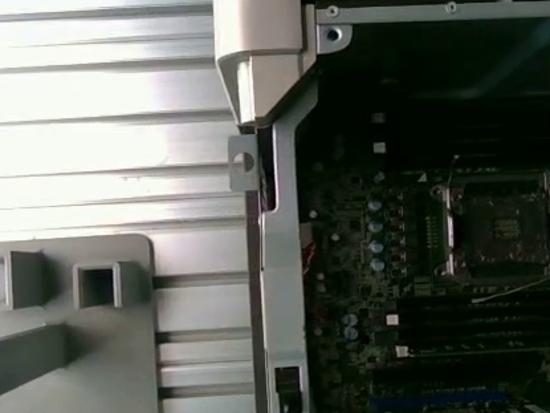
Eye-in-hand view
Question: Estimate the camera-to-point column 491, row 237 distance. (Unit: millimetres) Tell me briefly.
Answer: The estimated depth of point column 491, row 237 from the camera is 357 mm.

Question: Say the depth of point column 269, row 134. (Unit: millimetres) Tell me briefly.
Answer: The camera is separated from point column 269, row 134 by 233 mm.

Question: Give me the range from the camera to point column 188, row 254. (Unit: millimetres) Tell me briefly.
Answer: The distance from the camera to point column 188, row 254 is 382 mm.

